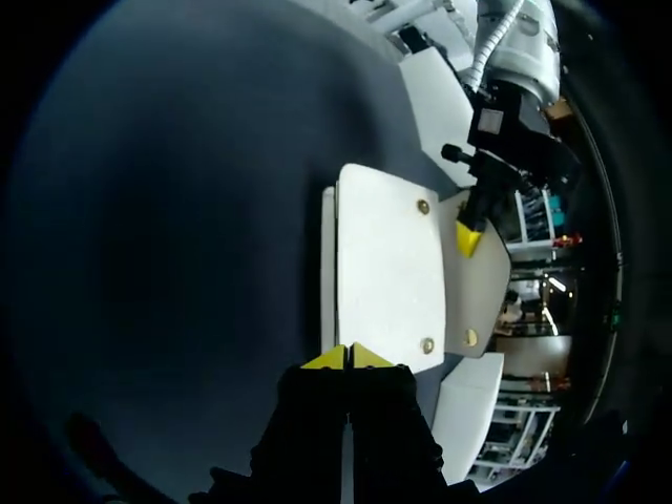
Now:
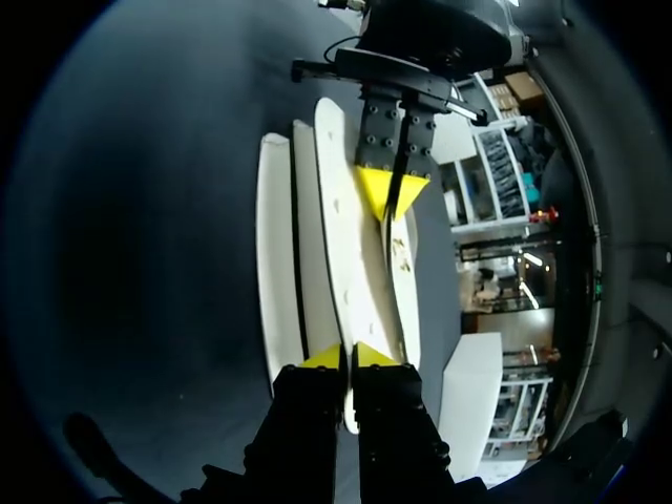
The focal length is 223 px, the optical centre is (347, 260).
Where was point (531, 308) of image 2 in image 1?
[551, 334]
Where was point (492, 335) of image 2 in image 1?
[496, 355]
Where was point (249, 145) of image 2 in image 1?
[285, 187]
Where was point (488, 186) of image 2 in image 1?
[516, 208]
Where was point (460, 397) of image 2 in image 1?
[454, 409]
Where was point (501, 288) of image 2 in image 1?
[523, 311]
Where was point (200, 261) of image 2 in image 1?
[249, 267]
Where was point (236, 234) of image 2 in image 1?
[274, 251]
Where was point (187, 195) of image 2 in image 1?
[242, 224]
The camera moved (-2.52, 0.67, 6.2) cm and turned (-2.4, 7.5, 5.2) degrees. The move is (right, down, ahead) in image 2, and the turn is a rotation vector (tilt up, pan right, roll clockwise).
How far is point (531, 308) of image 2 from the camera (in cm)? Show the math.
Match in image 1: (551, 334)
Lens distortion: too large to triangulate
Depth by eye ≈ 293.9 cm
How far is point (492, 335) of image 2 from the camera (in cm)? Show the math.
Match in image 1: (496, 355)
Lens distortion: too large to triangulate
Depth by eye ≈ 58.7 cm
